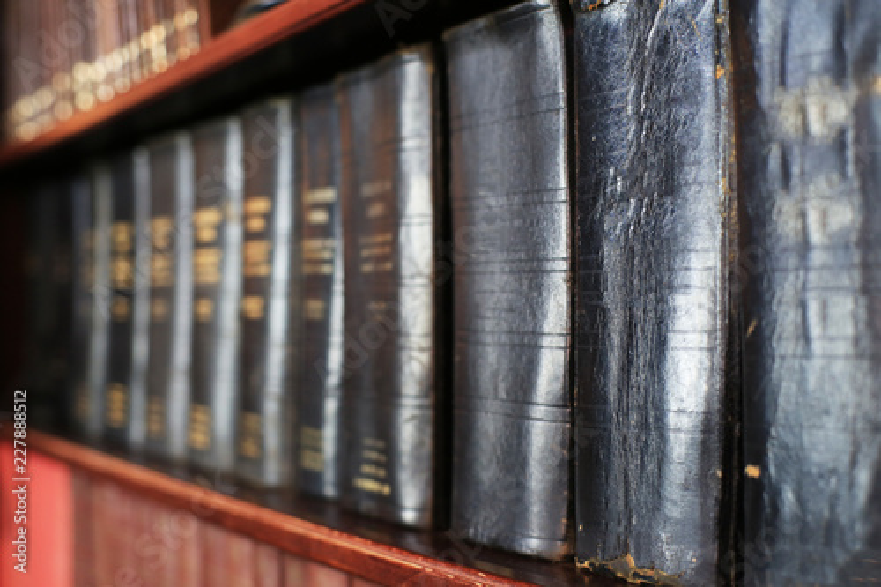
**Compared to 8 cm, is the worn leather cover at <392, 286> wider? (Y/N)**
N.

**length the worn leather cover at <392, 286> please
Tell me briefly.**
24.5 cm end to end.

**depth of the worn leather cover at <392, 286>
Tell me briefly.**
That's 50.8 cm.

